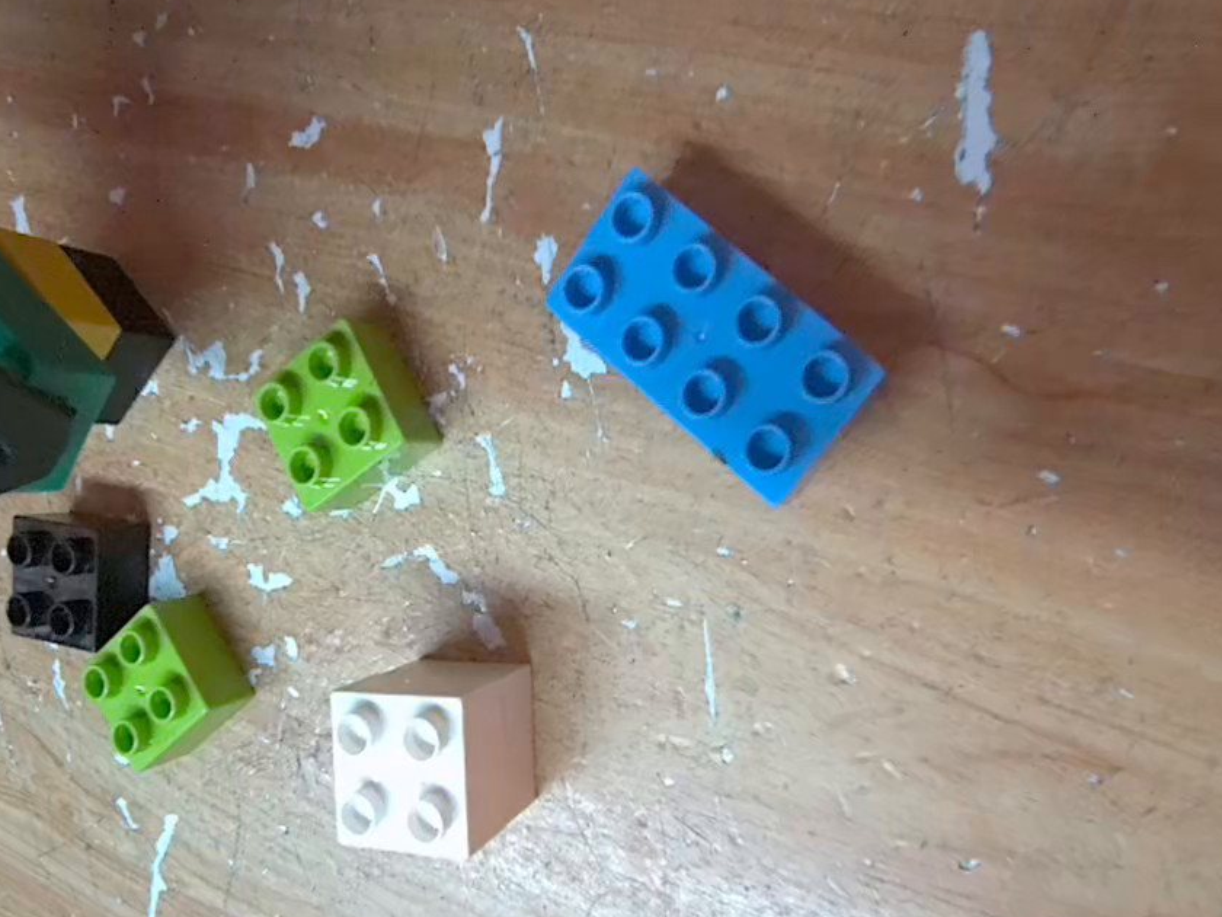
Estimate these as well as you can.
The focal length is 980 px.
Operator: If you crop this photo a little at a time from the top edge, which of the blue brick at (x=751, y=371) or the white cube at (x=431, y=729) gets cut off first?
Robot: the blue brick
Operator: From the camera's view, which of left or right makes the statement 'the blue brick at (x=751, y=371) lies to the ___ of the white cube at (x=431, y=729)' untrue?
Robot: left
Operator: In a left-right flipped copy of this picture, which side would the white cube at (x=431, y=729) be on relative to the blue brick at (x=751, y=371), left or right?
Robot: right
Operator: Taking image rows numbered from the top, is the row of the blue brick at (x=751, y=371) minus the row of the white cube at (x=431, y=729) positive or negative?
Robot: negative
